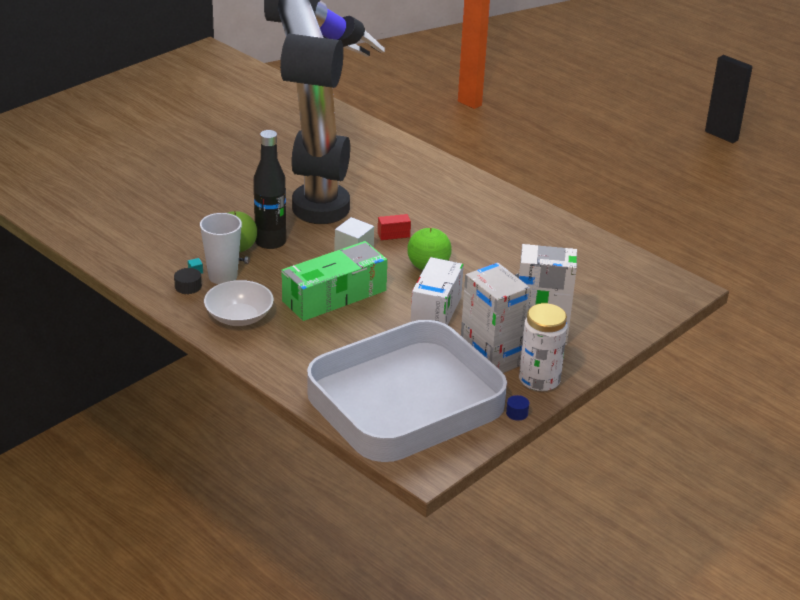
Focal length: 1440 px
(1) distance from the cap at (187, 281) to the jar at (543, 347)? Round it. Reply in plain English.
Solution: Estimated: 67 centimetres.
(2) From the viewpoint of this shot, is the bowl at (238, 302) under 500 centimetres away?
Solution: Yes.
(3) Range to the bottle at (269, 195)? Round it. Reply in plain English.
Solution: About 266 centimetres.
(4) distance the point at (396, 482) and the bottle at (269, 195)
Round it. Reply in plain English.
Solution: approx 70 centimetres
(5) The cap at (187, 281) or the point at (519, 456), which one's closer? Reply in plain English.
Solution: That's the cap at (187, 281).
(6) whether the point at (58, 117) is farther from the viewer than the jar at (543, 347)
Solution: Yes.
